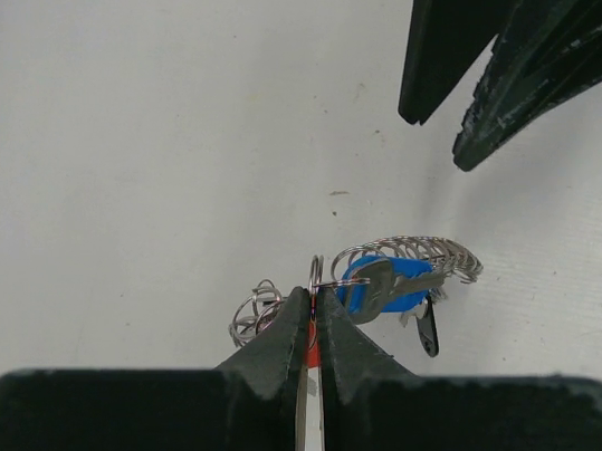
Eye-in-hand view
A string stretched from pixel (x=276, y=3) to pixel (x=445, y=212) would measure 24.0 cm.
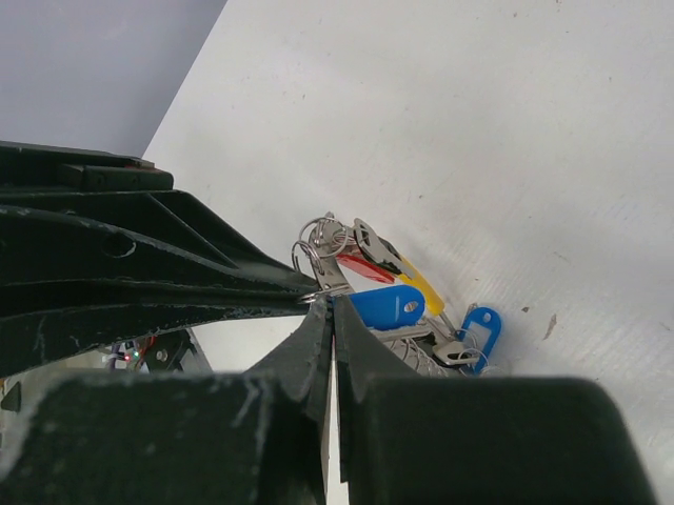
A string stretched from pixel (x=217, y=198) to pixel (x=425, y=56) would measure 27.7 cm.
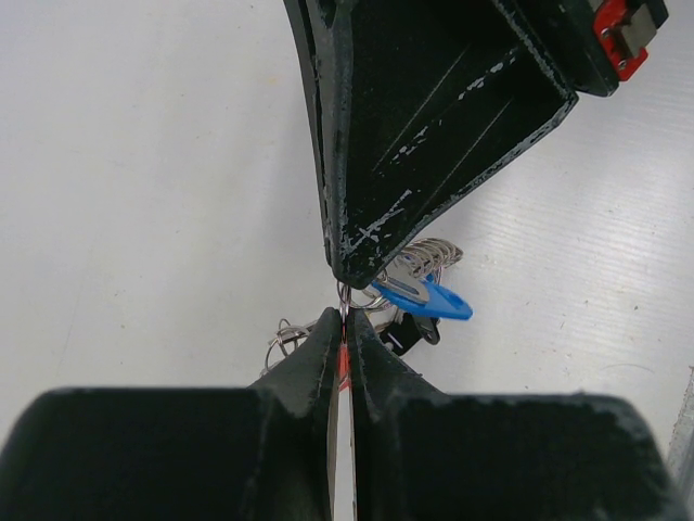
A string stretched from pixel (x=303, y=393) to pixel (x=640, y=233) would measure 27.7 cm.
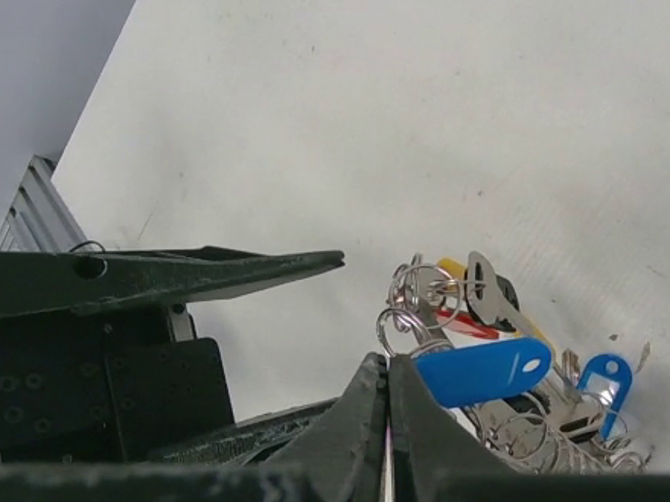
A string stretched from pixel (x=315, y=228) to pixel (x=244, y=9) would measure 22.8 cm.
